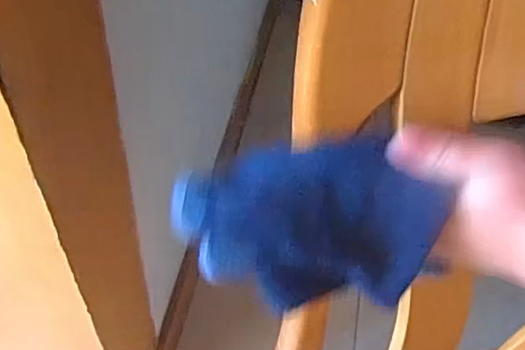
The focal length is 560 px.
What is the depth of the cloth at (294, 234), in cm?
29.8
